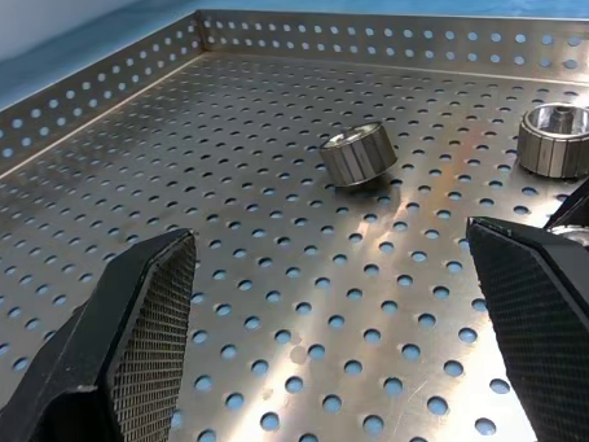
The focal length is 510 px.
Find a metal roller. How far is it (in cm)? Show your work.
Position in the image: (561, 134)
Edges: (554, 176), (564, 104)
Apparent size = sqrt((564 - 554)^2 + (176 - 104)^2) = 73 px
Real size: about 3.8 cm
Distance = focal length * real size / apparent size = 510 * 3.8 / 73 = 26.5 cm
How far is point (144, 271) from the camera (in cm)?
8.3
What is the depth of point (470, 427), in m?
0.168
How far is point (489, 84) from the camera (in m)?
0.346
